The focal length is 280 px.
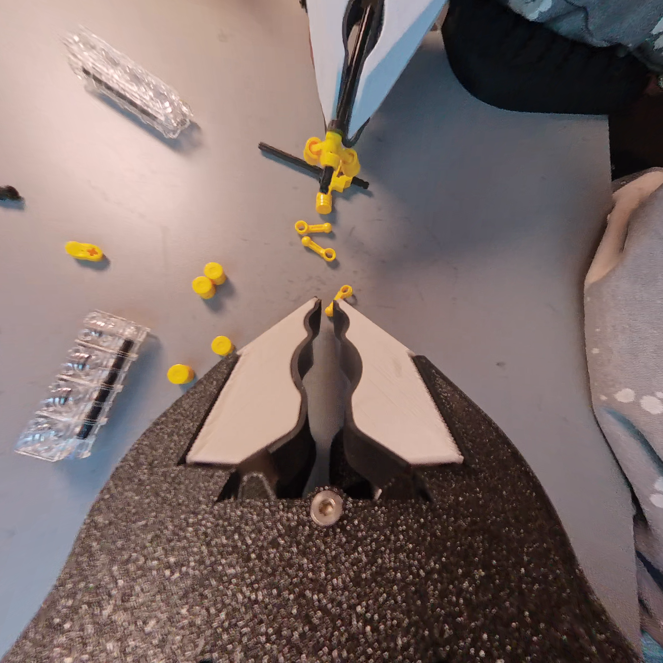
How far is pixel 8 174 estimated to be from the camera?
0.154m

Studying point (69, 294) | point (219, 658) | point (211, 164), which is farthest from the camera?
point (211, 164)

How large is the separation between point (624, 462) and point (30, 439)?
0.996 feet

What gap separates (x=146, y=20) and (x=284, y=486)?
0.310m

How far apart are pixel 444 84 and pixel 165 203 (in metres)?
0.229

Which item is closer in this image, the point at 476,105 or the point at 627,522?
the point at 627,522

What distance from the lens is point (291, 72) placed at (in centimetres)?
19.9

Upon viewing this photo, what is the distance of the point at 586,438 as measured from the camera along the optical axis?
175mm

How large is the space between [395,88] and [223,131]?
133 mm

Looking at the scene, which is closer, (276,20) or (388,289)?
(388,289)

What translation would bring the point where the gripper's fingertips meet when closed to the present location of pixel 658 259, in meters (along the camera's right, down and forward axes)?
(0.189, -0.027, 0.008)

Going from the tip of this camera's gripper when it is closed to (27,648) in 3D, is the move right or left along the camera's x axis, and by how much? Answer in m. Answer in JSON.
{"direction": "left", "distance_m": 0.044}

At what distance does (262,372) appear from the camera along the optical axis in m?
0.089

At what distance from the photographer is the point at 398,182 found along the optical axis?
195 mm

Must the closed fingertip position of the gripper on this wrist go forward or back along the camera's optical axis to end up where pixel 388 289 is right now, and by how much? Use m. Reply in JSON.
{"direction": "forward", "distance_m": 0.024}

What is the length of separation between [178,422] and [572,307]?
24.5cm

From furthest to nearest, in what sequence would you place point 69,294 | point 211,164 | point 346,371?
1. point 211,164
2. point 69,294
3. point 346,371

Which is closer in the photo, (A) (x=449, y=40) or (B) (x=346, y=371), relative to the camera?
(B) (x=346, y=371)

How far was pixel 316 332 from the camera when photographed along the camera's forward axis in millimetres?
134

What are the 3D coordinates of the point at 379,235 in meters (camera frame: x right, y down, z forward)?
(0.032, -0.063, 0.184)

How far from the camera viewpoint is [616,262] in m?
0.176

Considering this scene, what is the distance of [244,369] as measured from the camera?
0.297ft

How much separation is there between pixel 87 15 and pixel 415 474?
1.051 ft

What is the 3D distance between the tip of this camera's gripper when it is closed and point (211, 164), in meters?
0.120

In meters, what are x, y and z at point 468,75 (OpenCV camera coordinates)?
(0.106, -0.198, 0.216)

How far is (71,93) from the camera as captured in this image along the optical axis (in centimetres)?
16.9

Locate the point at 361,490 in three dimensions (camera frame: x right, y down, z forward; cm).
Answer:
(1.6, 8.5, 14.9)
